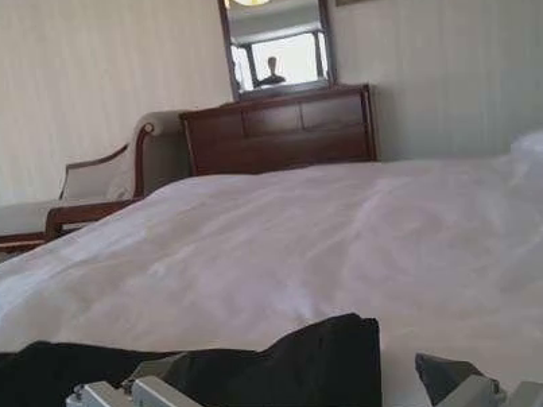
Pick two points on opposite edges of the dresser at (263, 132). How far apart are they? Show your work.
True size: about 113.3 cm
Edge pixels: (187, 141), (372, 121)
Apparent size = sqrt((372 - 187)^2 + (141 - 121)^2) = 186 px
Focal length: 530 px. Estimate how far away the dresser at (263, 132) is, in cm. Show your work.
Depth = focal length * true size / apparent size = 530 * 113.3 / 186 = 322.8 cm
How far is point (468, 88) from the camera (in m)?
3.27
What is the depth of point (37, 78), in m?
3.93
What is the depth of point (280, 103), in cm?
308.4
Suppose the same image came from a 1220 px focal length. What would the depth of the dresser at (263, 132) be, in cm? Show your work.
Depth = focal length * true size / apparent size = 1220 * 113.3 / 186 = 743.2 cm
